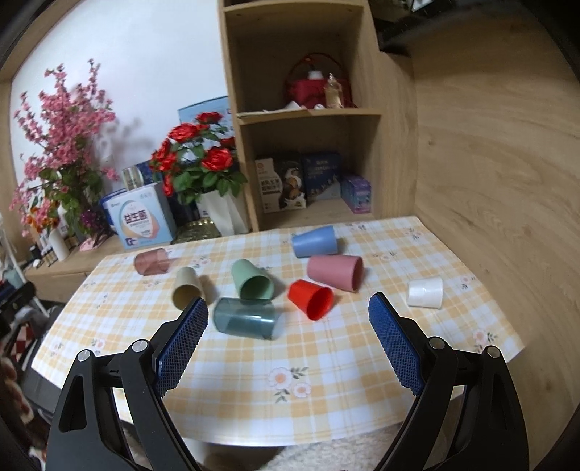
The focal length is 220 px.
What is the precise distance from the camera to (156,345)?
0.232 ft

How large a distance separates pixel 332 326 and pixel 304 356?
0.249 ft

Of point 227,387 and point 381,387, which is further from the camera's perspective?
point 227,387

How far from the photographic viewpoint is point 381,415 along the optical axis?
8.34 inches

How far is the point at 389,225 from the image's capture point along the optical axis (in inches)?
25.51

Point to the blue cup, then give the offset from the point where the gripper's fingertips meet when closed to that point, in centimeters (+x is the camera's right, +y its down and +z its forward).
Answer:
[314,241], offset (6.7, -3.5, 40.1)

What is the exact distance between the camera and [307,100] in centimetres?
67.5

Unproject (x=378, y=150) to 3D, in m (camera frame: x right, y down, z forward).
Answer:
(0.291, -0.286, 0.627)

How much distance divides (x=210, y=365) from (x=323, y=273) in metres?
0.273

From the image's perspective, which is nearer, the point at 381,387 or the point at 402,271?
the point at 381,387

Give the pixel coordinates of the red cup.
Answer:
[312,299]

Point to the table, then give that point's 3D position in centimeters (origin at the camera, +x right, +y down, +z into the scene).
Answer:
[363,399], at (10.7, 22.0, 24.1)

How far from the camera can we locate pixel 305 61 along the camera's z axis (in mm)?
633

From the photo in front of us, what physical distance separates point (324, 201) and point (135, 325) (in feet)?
2.712

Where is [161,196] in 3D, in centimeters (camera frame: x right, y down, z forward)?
(-47.4, -16.7, 74.9)

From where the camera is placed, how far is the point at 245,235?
0.703 m

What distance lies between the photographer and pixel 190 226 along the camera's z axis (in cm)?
90.3

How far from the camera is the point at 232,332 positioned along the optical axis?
35.4 centimetres

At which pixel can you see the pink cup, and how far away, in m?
[335, 272], 0.416 m

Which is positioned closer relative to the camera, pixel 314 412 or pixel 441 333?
pixel 314 412

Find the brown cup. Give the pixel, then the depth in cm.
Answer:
[151, 262], 54.6 cm

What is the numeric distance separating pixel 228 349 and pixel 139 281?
0.393 metres

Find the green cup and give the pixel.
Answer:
(252,280)
